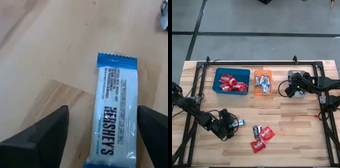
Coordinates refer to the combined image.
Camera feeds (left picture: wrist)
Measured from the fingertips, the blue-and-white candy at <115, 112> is 1 centimeter away.
